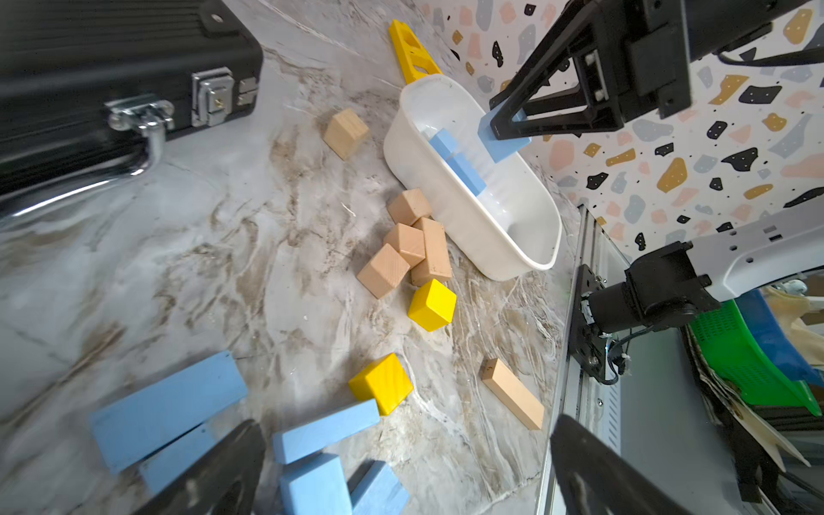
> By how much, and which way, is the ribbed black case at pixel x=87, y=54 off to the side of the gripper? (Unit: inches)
left 6.3 in
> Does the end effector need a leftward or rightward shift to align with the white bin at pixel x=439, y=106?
right
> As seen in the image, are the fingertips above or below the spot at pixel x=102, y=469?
above
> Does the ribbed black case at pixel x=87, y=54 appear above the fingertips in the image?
yes
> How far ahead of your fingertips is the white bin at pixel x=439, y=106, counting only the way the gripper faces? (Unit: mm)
371 mm
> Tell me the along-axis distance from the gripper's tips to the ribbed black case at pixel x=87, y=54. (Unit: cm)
11.4 cm
